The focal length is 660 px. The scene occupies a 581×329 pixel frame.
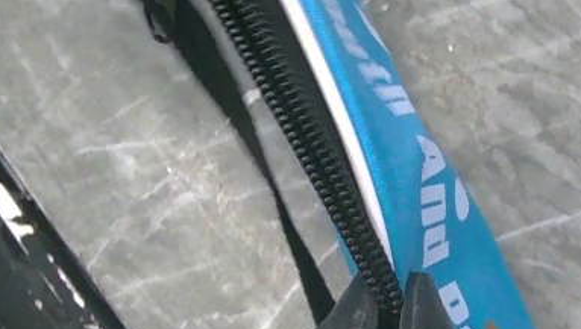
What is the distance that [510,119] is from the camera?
0.284 m

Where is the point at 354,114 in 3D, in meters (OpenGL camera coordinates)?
(0.014, 0.010, -0.137)

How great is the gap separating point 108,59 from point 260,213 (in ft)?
0.362

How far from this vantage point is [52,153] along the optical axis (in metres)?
0.358

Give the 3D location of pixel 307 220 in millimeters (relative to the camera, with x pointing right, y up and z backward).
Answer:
(9, -26, -311)

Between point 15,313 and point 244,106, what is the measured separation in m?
0.155

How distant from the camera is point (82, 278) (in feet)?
1.135

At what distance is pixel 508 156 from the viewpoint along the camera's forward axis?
0.283 m

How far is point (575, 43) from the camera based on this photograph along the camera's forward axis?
27.8 centimetres

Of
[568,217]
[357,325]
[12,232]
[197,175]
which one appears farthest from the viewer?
[12,232]

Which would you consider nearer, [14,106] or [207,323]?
[207,323]

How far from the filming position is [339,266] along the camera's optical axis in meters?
0.305

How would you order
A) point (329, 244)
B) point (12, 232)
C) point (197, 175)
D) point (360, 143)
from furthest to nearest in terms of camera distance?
point (12, 232) → point (197, 175) → point (329, 244) → point (360, 143)

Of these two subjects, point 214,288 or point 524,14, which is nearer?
point 524,14

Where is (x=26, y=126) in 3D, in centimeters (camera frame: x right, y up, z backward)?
(-13.0, 1.8, -36.4)

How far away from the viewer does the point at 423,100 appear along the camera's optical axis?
0.976 ft

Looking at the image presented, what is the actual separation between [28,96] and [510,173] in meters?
0.245

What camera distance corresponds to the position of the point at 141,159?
1.120 feet

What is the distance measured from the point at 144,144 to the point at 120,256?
0.056m

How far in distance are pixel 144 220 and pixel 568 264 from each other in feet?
0.662

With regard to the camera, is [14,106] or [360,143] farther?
[14,106]

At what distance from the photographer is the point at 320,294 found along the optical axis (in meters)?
0.305

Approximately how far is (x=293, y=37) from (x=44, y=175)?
0.833ft
